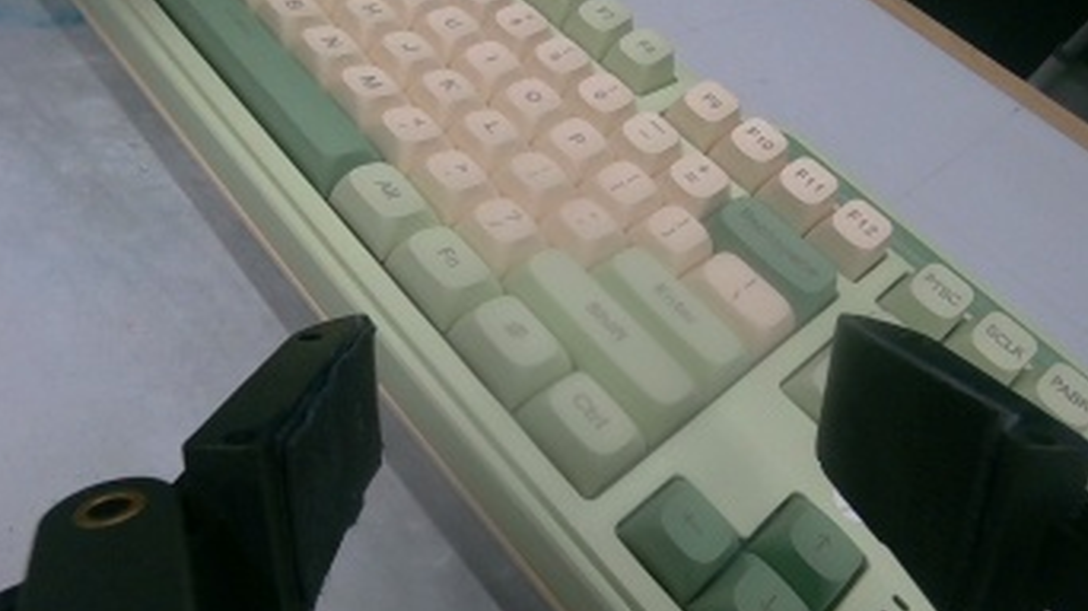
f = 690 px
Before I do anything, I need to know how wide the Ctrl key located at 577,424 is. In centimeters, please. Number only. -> 2.2
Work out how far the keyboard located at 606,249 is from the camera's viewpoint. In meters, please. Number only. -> 0.169
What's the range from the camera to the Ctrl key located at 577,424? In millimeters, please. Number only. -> 138
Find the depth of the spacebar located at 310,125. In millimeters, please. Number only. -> 168
